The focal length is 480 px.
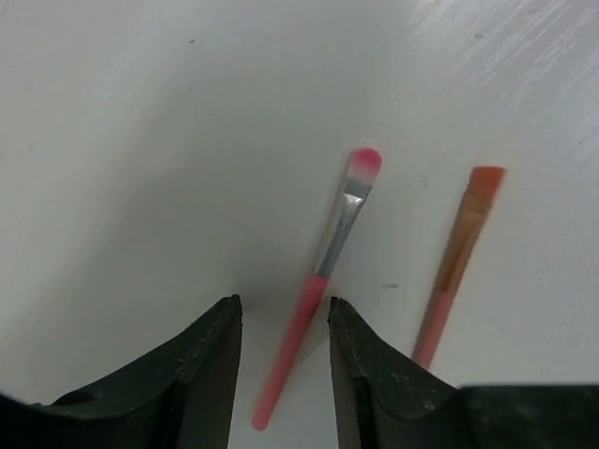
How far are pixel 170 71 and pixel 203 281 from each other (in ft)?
0.204

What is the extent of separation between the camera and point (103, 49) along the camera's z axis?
12.8cm

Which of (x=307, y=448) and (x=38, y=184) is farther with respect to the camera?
(x=307, y=448)

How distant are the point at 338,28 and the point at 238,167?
0.044 m

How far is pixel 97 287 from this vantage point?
0.155 meters

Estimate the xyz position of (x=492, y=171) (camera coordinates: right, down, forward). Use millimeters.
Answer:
(52, -14, 128)

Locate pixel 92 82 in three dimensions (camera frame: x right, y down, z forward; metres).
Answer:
(-0.055, -0.038, 0.131)

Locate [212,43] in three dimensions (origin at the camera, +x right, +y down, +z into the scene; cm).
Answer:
(-2.2, -4.6, 12.4)

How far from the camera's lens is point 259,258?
0.145 m

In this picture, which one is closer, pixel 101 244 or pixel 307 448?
pixel 101 244

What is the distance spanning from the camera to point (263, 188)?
0.137 metres

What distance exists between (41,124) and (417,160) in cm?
10.5

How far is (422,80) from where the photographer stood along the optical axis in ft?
0.400

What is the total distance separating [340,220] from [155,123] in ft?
0.190

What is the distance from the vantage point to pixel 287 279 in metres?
0.147

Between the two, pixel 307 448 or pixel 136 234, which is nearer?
pixel 136 234

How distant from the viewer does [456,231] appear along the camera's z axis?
0.135 meters

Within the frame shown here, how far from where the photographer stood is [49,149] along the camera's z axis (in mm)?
139

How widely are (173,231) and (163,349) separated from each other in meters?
0.052

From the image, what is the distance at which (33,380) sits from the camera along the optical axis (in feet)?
0.568

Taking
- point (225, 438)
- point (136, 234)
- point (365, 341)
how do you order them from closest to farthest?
point (365, 341) → point (225, 438) → point (136, 234)

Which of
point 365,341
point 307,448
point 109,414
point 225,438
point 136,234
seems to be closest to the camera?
point 109,414

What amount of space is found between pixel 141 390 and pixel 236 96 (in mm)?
80
